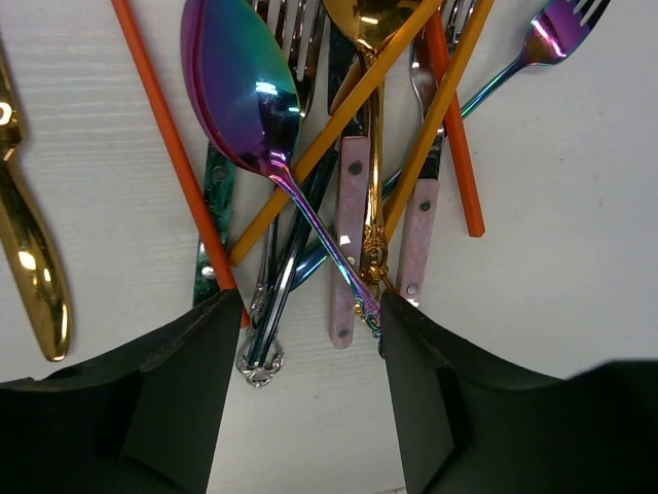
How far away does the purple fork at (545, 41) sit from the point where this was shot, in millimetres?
164 millimetres.

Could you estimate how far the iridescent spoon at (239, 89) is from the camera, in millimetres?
140 millimetres.

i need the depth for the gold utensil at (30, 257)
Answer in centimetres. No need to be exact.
17 centimetres.

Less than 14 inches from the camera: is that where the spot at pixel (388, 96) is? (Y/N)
Y.

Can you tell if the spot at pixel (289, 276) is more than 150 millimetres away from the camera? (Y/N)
Y.

